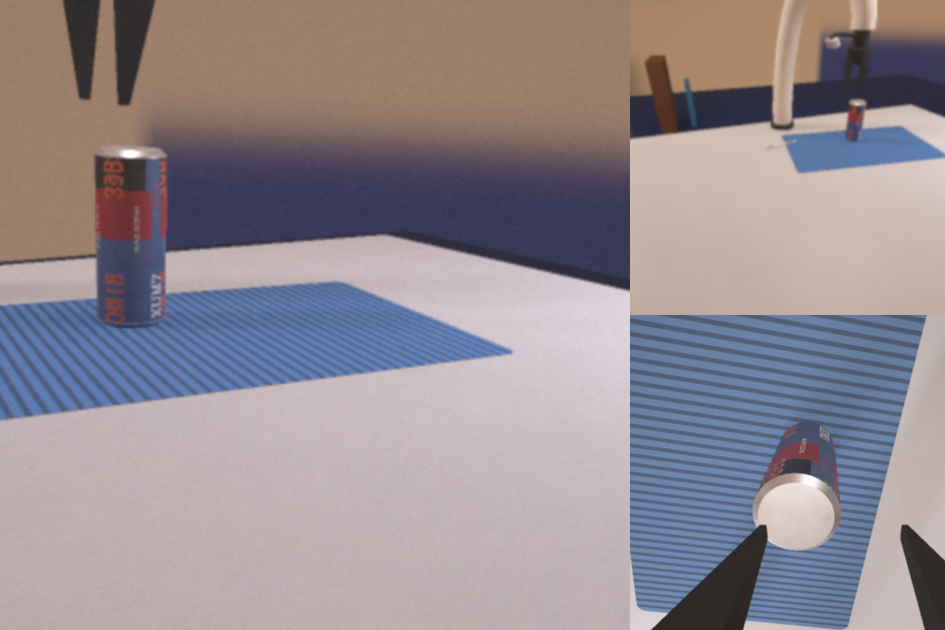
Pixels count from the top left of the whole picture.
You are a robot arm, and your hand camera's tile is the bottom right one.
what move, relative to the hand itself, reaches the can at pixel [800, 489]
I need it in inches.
0.7 inches left; 0.2 inches up; 1.3 inches forward

